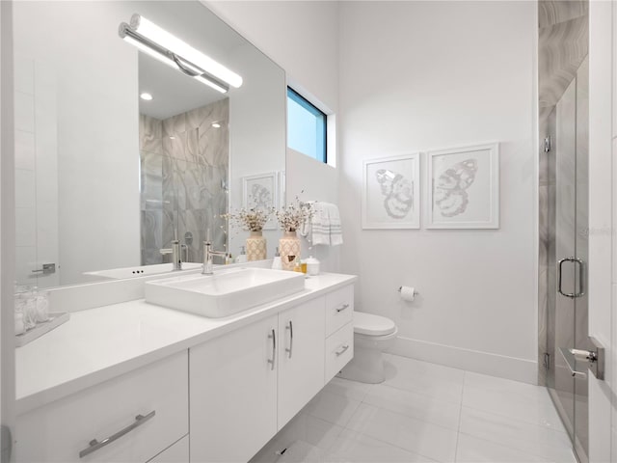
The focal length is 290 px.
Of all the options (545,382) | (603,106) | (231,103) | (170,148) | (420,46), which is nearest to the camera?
(603,106)

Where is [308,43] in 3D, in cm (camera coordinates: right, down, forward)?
(0, -151, 230)

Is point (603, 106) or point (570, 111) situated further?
point (570, 111)

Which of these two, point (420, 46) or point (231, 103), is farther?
point (420, 46)

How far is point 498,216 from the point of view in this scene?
2117 millimetres

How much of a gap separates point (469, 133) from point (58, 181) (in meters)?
2.52

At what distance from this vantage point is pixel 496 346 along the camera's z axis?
2158mm

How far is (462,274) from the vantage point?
2260mm

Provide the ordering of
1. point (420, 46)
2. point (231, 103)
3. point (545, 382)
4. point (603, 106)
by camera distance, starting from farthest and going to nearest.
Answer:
point (420, 46) > point (545, 382) > point (231, 103) > point (603, 106)

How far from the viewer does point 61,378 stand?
0.55 m

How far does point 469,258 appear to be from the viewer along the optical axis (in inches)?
88.0

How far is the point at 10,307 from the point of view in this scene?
296mm

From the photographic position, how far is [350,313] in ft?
5.79

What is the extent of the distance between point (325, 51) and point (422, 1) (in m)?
0.88

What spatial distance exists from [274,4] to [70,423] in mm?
2348

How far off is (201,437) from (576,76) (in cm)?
220

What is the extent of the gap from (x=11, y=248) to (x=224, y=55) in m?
1.64

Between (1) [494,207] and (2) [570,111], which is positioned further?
(1) [494,207]

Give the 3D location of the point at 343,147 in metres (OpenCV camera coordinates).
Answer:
(0.34, -0.82, 2.78)

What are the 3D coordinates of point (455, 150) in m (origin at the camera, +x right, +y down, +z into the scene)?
(1.16, -0.64, 2.25)

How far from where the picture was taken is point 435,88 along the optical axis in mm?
2350

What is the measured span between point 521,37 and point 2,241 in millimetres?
2906

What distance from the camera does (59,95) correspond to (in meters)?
0.98
